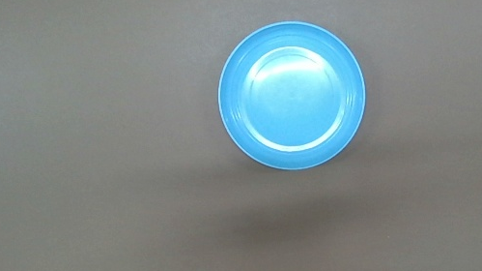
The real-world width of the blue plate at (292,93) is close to 0.196 metres.
